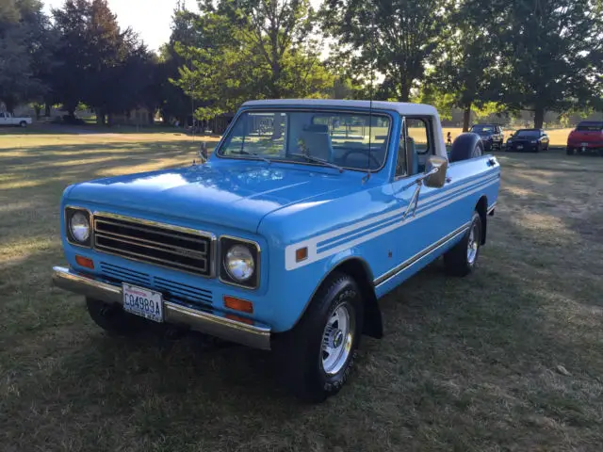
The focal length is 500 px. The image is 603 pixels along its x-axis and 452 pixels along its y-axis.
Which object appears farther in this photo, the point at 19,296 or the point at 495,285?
the point at 495,285

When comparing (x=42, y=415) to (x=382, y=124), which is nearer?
(x=42, y=415)

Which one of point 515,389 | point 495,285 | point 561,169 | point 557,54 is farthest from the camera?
point 557,54

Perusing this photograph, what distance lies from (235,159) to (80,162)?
14.3 meters

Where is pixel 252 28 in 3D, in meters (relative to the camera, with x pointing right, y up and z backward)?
(-2.49, 9.95, -25.20)

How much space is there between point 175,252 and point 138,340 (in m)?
1.46

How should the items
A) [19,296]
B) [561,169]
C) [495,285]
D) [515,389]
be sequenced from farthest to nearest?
[561,169], [495,285], [19,296], [515,389]

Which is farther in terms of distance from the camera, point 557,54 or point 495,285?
point 557,54

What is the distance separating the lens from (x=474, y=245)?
6.24 meters

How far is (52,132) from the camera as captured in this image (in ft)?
135

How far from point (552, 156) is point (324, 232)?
26641mm

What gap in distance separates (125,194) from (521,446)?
287 centimetres

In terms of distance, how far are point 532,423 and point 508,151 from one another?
29767mm

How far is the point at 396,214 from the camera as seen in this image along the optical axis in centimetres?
387

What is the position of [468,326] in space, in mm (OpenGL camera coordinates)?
(1537, -922, -4594)

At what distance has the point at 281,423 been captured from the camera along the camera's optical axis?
3.08m

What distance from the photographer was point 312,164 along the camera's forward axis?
416 centimetres

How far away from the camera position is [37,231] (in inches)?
287

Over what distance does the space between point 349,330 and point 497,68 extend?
3541 centimetres

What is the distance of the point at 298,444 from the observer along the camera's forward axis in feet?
9.50

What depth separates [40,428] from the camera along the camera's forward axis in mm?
2953

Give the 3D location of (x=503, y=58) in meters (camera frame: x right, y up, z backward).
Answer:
(13.79, 11.41, -34.09)

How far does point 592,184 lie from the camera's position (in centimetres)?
1478
